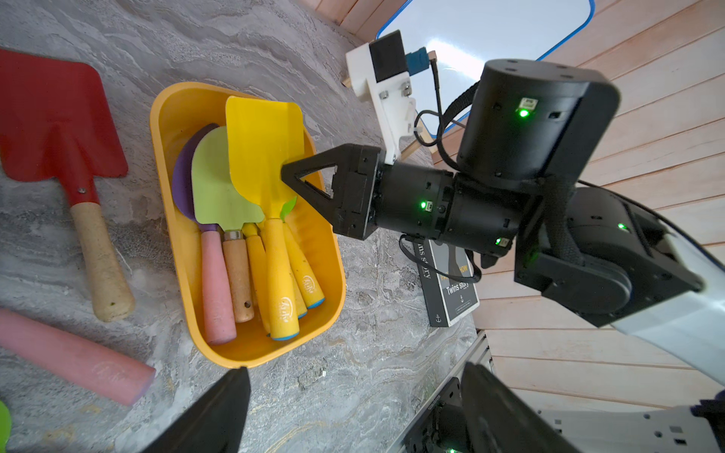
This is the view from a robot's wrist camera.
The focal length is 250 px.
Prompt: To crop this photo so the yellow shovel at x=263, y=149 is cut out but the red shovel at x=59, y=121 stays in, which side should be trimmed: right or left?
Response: right

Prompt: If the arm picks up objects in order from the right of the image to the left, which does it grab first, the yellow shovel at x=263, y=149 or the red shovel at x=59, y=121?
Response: the yellow shovel

